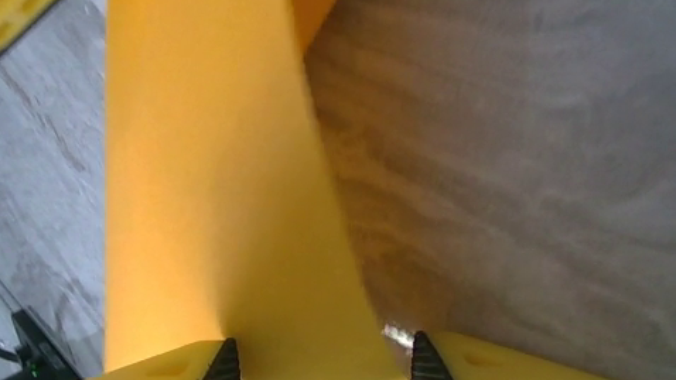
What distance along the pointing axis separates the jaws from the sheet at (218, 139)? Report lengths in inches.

1.0 in

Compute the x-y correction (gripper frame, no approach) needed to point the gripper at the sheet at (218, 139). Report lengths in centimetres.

2.0 cm to the left, then 3.0 cm up

